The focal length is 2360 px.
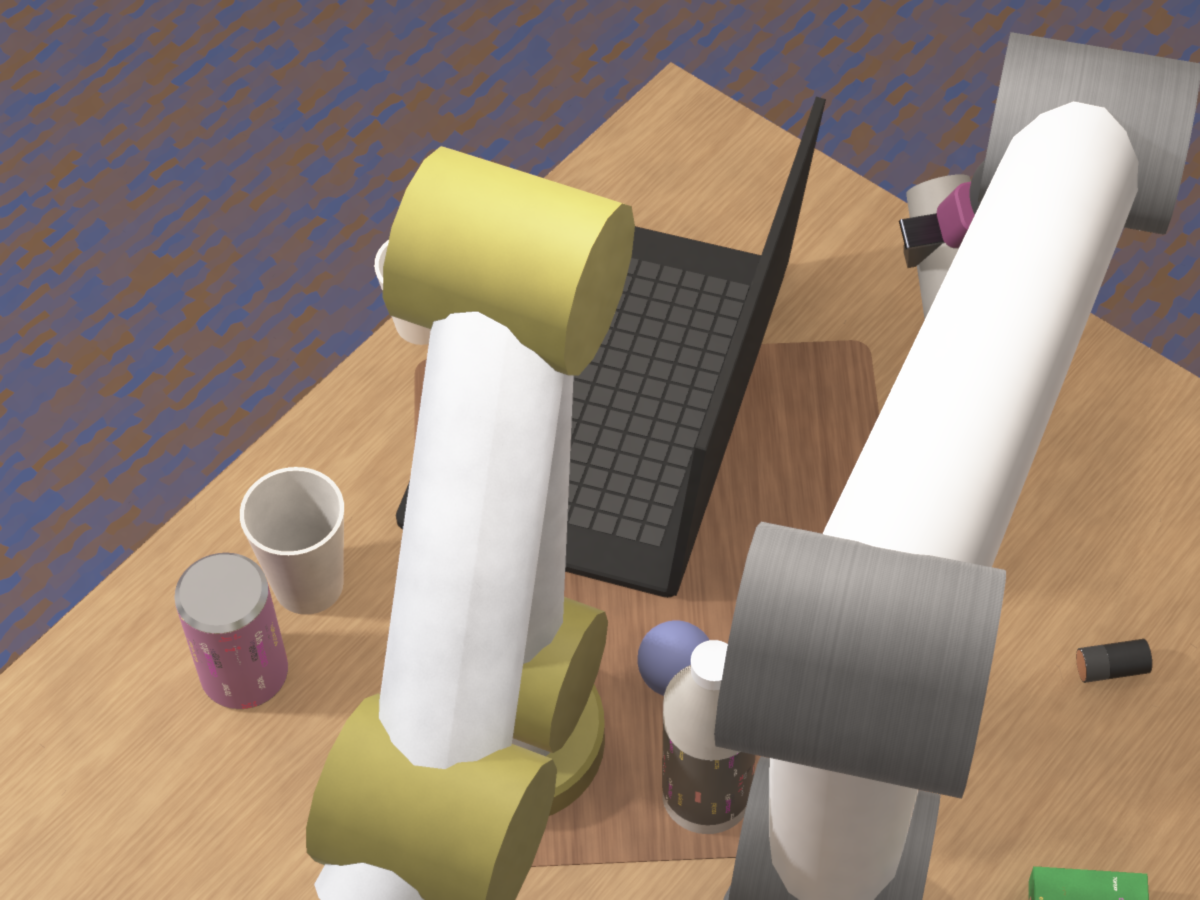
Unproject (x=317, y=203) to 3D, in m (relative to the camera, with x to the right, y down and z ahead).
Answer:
(-0.357, -0.312, 2.979)

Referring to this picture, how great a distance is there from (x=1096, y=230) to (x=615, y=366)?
0.618 m

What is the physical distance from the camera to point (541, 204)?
50.70 inches

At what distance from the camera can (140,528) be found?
271.1cm

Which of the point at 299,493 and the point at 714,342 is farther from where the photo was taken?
the point at 714,342

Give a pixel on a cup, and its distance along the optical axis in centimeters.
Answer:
(296, 525), 178.3 centimeters

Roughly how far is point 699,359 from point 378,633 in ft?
1.139

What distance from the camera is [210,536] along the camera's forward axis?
5.997ft

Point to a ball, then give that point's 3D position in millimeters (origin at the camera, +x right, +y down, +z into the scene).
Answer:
(667, 652), at (49, 146, 1701)

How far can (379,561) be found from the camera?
1813mm

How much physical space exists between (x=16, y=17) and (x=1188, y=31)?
5.135ft

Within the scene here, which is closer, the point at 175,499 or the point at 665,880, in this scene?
the point at 665,880

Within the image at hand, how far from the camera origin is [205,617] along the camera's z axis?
5.403ft

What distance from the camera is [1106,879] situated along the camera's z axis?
162.9 centimetres

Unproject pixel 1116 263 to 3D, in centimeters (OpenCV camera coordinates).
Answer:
(63.7, -23.0, 290.8)

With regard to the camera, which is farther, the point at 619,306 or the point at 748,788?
the point at 619,306

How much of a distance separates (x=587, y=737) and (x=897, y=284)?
1.661ft

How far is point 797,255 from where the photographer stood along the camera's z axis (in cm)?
197.5

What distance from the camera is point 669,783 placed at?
164.8 centimetres
